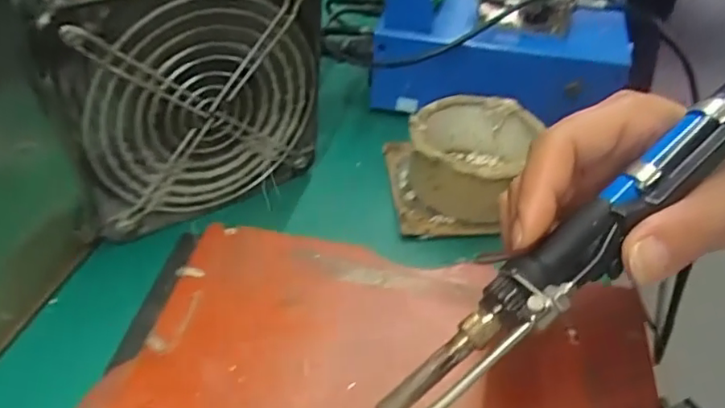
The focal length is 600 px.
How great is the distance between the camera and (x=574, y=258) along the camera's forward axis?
217mm

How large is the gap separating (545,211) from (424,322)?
92 millimetres

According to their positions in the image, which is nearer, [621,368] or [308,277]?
[621,368]

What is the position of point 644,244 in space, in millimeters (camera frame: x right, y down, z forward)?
(95, 14, 204)

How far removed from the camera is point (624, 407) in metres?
0.255

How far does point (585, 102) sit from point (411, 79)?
0.414 feet

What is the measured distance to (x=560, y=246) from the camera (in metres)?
0.220

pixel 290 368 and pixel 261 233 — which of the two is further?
pixel 261 233

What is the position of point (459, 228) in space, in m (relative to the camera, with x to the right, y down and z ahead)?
(0.062, 0.016, 0.383)

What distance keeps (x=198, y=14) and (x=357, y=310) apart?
0.545 feet

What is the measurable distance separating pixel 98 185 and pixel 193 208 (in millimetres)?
63

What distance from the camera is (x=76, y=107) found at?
0.972 ft

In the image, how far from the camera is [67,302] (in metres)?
0.332

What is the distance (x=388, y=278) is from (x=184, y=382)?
4.38 inches

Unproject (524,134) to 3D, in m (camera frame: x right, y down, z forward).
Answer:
(0.110, -0.047, 0.415)

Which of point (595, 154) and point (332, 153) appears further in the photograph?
point (332, 153)

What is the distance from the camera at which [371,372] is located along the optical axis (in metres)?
0.266

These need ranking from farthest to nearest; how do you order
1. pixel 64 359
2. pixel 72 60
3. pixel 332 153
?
pixel 332 153 → pixel 64 359 → pixel 72 60

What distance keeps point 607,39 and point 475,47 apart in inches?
3.92

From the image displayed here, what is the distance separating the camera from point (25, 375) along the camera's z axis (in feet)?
0.972

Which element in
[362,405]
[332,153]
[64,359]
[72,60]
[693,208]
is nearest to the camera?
[693,208]

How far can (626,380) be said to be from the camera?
262 mm

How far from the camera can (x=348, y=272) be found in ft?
1.015
